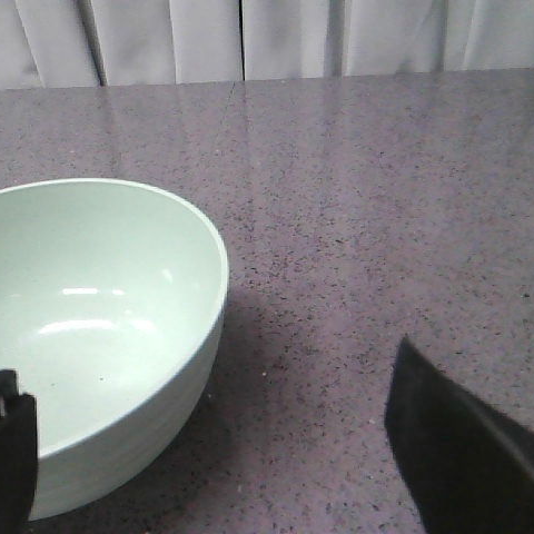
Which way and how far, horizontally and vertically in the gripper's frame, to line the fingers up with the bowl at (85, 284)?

Shift 0.077 m to the left and 0.072 m down.

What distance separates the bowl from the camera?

About 0.354 m.

